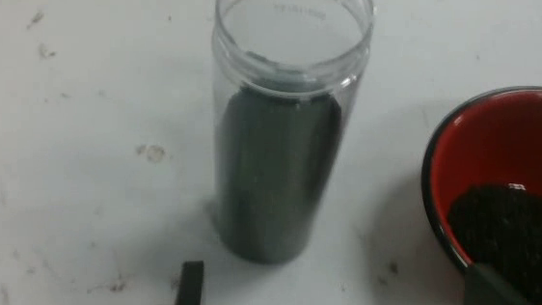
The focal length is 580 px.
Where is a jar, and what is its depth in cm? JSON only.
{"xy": [283, 135], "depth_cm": 24.1}
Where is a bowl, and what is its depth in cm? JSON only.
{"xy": [494, 184], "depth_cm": 37.6}
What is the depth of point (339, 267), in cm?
35.8
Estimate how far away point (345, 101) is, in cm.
23.8
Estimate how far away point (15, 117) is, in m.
0.413
